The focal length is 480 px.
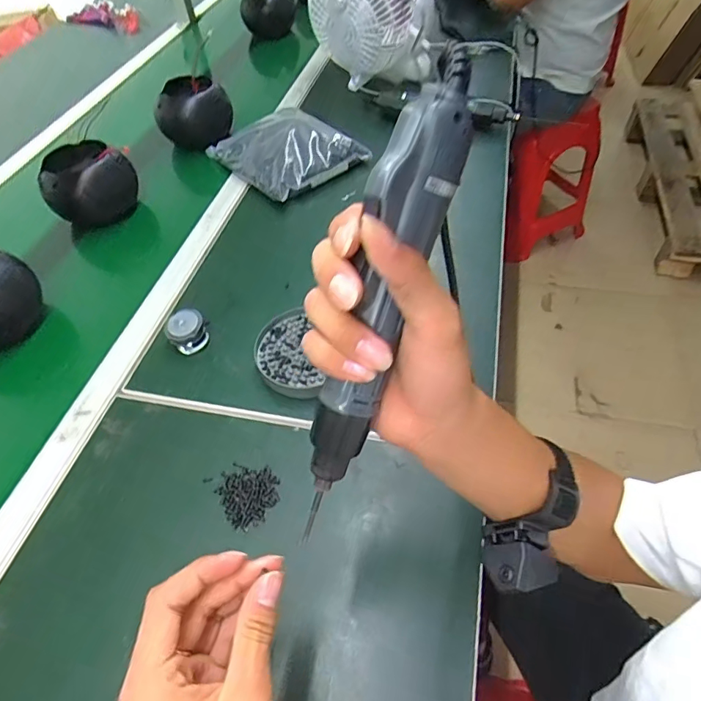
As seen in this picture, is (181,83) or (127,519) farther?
(181,83)

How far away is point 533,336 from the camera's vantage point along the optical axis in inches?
58.23

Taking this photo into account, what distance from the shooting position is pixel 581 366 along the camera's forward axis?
141.4cm

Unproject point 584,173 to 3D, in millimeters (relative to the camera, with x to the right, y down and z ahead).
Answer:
(788, -597, 1631)

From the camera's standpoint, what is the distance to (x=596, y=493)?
0.392 m

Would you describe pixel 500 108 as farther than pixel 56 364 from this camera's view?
Yes

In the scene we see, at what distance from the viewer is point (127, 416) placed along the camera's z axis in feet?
1.680

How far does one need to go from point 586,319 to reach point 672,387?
0.309 meters

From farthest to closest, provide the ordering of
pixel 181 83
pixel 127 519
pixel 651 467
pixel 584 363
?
pixel 584 363
pixel 651 467
pixel 181 83
pixel 127 519

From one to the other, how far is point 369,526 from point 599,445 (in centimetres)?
103.8

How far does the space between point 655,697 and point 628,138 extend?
2.037 meters

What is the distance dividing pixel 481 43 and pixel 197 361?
2.905ft

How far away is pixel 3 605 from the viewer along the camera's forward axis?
0.399 m

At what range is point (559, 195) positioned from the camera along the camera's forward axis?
164.8cm

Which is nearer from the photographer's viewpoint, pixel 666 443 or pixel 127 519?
pixel 127 519

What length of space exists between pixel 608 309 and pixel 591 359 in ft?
0.740

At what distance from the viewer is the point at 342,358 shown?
236 millimetres

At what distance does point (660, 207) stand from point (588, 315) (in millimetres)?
593

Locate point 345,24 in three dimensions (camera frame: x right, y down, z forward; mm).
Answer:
(-9, -596, 883)

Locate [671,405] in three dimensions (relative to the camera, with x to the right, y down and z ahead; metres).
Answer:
(0.860, 0.147, 1.297)

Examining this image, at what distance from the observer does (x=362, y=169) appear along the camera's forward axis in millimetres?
778

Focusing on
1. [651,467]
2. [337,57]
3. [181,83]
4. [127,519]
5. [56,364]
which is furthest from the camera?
[651,467]

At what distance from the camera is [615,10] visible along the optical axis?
115.7 centimetres
